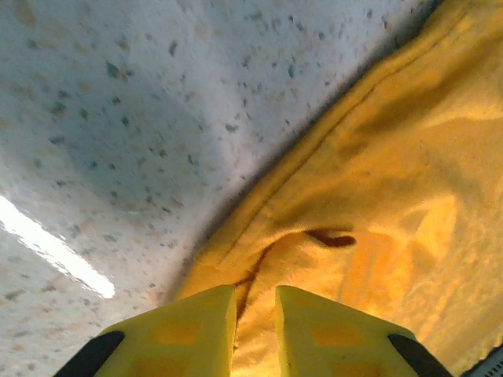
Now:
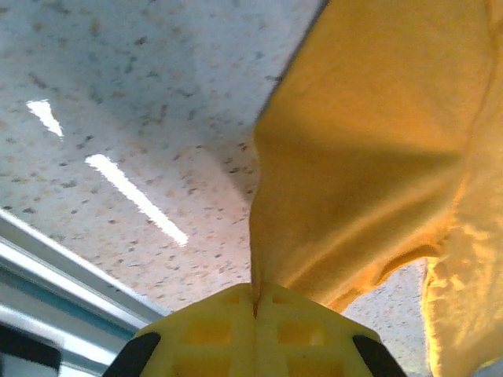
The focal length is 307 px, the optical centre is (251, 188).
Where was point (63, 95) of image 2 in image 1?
out of view
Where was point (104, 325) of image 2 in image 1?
out of view
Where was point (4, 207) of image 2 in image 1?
out of view
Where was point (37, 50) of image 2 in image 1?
out of view
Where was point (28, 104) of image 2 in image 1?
out of view
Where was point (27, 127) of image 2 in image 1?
out of view
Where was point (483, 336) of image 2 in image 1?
out of view
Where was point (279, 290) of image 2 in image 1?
on the gripper
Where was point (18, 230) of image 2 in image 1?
out of view
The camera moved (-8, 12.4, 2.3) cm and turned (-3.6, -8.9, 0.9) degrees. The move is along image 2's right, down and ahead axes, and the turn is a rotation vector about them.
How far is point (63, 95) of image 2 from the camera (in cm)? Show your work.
In image 1: out of view, so can't triangulate
Depth ≈ 9.1 cm
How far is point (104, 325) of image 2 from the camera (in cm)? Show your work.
In image 1: out of view, so can't triangulate
Depth ≈ 15.7 cm
